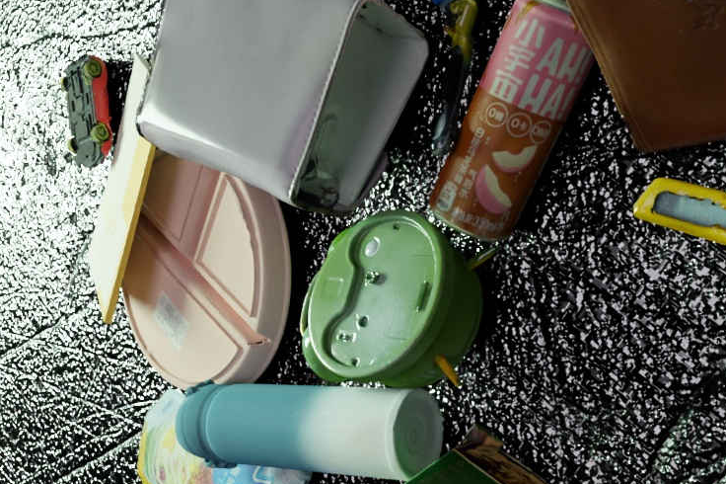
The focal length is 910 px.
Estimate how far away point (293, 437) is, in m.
0.64
